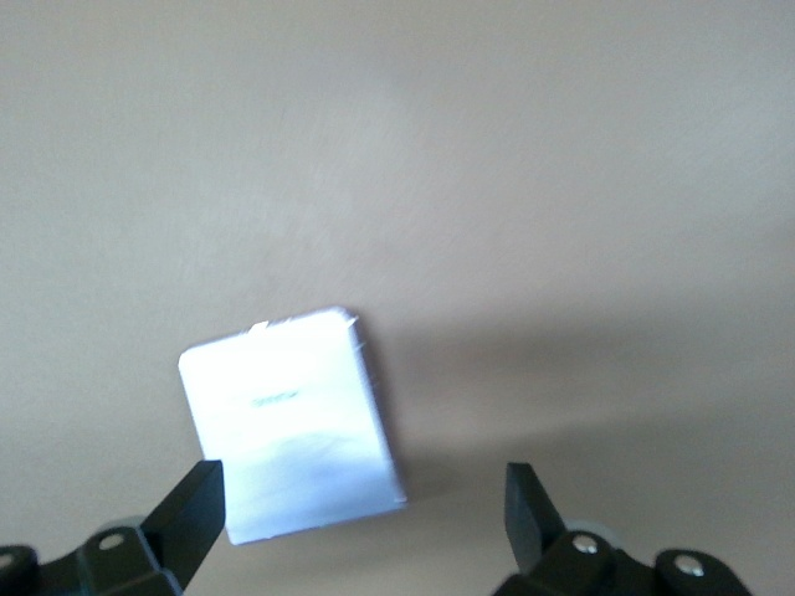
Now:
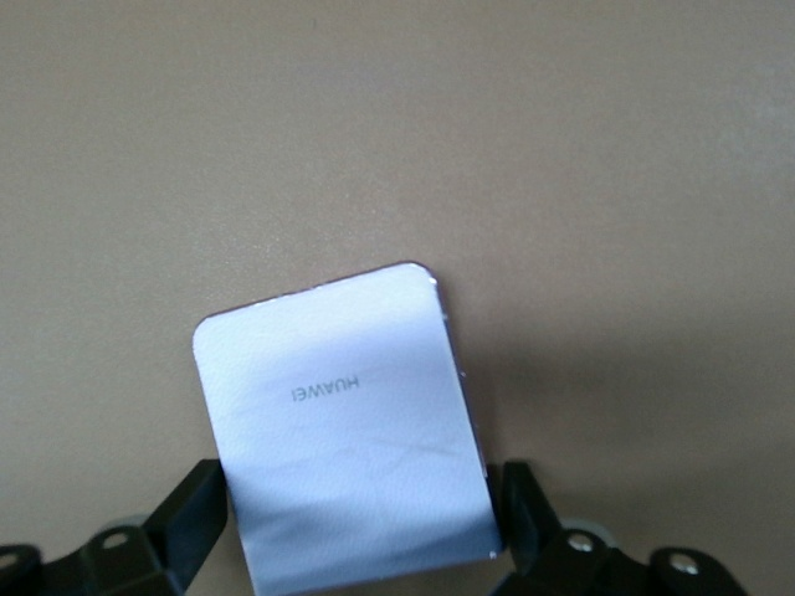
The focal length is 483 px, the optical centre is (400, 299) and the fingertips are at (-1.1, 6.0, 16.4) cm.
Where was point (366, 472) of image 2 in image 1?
[305, 456]
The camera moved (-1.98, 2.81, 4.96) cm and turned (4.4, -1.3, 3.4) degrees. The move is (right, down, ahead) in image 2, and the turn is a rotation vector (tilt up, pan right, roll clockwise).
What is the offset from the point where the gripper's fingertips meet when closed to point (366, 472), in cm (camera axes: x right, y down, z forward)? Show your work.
In image 1: (305, 456)
Lens distortion: small
Corrected for the turn = (305, 456) rotated by (-4.4, 1.3, -3.4) degrees = (325, 503)
Shift in x = 325 - 366 = -41 px
Pixels from centre = 325 - 400 = -75 px
Depth = (focal length * move right - pixels from centre * move ahead) / shift = (483 * (-1.98) - (-75) * 4.96) / (-41) = (-956.34 - (-372)) / (-41) = -584.34 / (-41) = 14.3 cm
Right of the camera = (x - centre x) * depth / focal length = (366 - 400) * 14.3 / 483 = -1.0 cm
Down from the camera = (y - centre y) * depth / focal length = (472 - 299) * 14.3 / 483 = 5.1 cm
From the fingertips = (right, down, depth) - fingertips = (-1.0, 5.1, 14.3) - (-1.1, 6.0, 16.4) = (0.1, -0.9, -2.1) cm
Between the fingers? maybe
